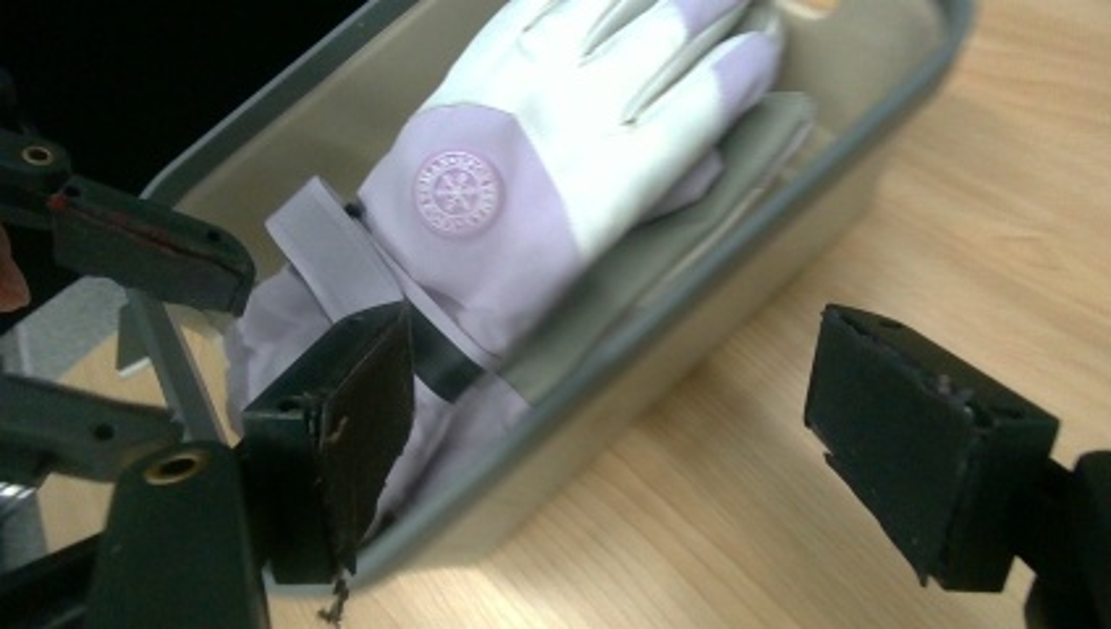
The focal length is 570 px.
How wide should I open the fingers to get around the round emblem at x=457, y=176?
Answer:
About 2.9 cm across.
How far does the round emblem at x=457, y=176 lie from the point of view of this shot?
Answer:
Estimated at 19.2 cm.
